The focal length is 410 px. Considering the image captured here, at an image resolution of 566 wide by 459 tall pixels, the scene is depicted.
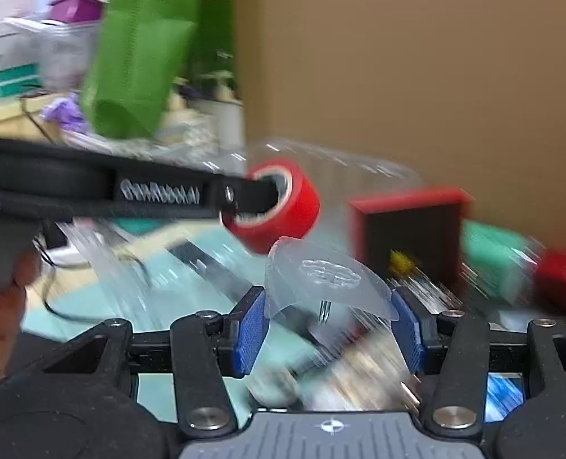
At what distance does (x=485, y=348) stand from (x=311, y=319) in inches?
12.76

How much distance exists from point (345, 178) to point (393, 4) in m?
0.202

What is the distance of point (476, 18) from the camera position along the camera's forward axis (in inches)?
12.59

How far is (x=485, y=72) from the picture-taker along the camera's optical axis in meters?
0.336

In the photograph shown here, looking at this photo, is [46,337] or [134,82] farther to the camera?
[134,82]

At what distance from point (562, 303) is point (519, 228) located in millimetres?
96

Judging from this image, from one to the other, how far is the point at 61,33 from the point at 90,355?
837 mm

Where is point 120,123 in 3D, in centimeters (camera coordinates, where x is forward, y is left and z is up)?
(51.5, 21.5, 13.3)

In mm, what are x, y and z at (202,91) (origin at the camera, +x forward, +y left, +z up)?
(689, 140, 232)

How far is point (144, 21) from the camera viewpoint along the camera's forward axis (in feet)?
1.524

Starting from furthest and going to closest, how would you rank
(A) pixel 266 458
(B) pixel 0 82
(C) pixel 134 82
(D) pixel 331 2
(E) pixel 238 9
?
1. (B) pixel 0 82
2. (E) pixel 238 9
3. (C) pixel 134 82
4. (D) pixel 331 2
5. (A) pixel 266 458

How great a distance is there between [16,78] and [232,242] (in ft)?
2.701

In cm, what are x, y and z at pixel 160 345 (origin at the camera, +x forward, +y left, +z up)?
(9.4, 2.9, -2.7)

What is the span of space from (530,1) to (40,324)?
22.78 inches

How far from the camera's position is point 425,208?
32.5cm

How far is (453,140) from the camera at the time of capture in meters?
0.388

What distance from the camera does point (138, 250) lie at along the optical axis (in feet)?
1.805

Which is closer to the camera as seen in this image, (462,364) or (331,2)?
(462,364)

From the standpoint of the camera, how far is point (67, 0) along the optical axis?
0.745 m

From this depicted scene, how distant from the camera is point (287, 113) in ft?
1.813

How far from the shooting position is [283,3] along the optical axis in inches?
19.12

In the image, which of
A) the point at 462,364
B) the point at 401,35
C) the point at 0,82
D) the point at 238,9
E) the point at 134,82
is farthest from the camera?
the point at 0,82

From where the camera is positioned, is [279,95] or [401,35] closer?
[401,35]
